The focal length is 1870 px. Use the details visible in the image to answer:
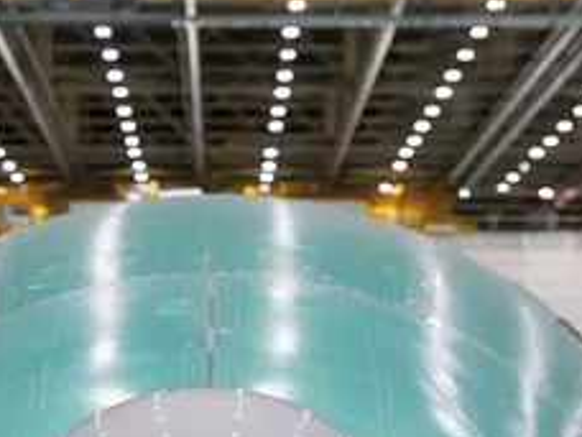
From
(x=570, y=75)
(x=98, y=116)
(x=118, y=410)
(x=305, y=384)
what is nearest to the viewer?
(x=118, y=410)

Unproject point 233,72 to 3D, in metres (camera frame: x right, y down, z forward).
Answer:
(-1.61, -4.07, 52.51)

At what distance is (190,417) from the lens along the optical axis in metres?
4.12

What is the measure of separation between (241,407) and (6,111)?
51.8 m

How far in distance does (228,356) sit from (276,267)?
1039 millimetres

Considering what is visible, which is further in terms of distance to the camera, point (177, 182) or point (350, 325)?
point (177, 182)

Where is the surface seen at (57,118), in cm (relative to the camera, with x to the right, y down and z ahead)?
(-689, -294, 5510)

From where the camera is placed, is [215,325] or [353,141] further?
[353,141]

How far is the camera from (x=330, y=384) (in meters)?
6.33

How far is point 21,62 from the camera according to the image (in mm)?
46121

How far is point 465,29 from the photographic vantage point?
4496cm

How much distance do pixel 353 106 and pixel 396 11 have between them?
1309 centimetres

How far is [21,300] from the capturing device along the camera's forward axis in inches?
290

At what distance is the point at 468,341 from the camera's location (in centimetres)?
719

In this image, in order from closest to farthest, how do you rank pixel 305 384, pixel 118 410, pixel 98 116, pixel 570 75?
pixel 118 410, pixel 305 384, pixel 570 75, pixel 98 116

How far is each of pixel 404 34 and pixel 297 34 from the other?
299 cm

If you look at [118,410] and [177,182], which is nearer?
[118,410]

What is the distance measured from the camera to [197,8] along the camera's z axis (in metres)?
37.5

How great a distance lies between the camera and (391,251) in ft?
25.9

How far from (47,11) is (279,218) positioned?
29626 mm

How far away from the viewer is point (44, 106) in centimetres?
5182

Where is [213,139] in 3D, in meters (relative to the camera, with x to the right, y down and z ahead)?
(-2.51, -2.55, 60.29)

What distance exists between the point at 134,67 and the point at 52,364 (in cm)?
4527
